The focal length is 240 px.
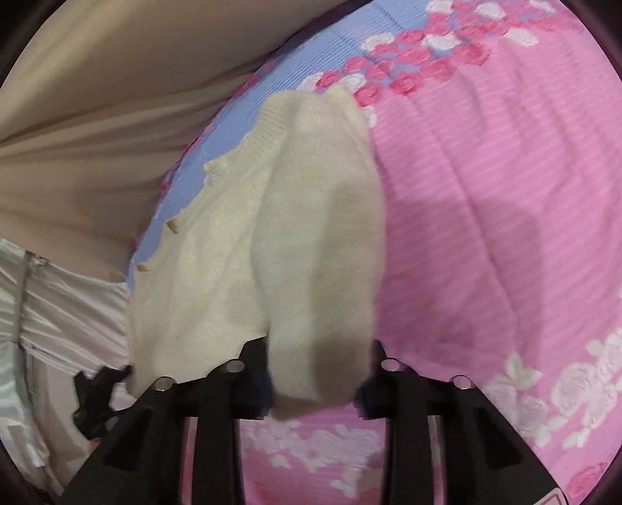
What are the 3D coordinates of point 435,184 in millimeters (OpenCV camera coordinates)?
(67, -41, 111)

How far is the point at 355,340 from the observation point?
0.258 ft

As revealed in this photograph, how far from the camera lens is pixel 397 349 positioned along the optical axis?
10.8 centimetres

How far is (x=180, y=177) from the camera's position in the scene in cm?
40.9

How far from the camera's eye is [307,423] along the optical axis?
123mm

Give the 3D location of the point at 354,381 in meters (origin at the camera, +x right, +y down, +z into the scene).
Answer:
(0.015, 0.041, 0.074)

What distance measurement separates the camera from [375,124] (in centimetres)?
14.2

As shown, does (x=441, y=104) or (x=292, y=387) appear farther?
(x=441, y=104)

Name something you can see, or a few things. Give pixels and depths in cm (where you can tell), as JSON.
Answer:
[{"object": "sweater", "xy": [296, 218]}, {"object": "bedspread", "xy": [486, 194], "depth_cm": 9.2}, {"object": "beige fabric", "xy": [97, 117]}]

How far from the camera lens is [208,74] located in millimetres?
303

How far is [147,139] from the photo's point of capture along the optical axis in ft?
1.291

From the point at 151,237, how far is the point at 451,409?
61.3 centimetres

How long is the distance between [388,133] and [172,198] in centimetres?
43.4

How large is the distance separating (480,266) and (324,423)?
119 mm

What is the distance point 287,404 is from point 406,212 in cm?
10.9

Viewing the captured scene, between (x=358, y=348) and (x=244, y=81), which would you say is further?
(x=244, y=81)

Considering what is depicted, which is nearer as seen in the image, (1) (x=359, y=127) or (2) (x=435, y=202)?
(2) (x=435, y=202)

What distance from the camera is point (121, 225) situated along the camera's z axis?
59.2cm
